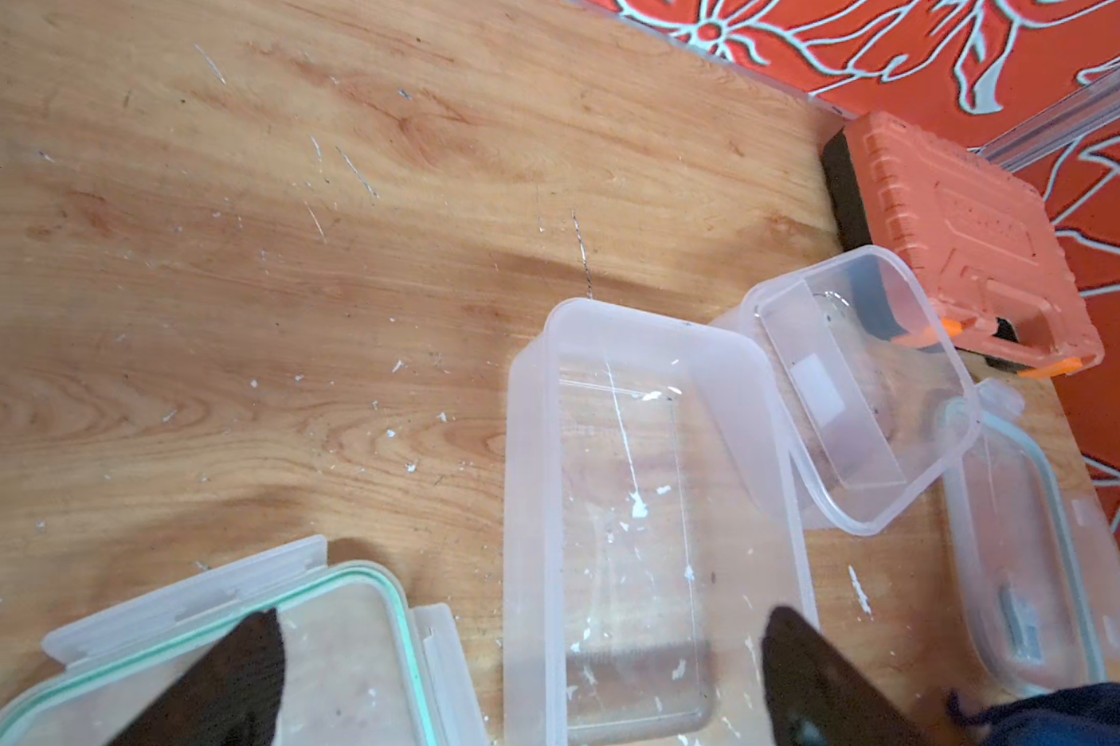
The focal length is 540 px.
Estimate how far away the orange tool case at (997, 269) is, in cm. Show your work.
Actual size ~ 30.8 cm
Endpoints: (841, 132), (1100, 360)
Size in pixels = sqrt((1100 - 841)**2 + (360 - 132)**2) = 345 px
Distance = focal length * actual size / size in pixels = 540 * 30.8 / 345 = 48.2 cm
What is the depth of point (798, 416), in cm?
37.7
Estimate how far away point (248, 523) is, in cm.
21.9
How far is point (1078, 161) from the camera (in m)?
0.623
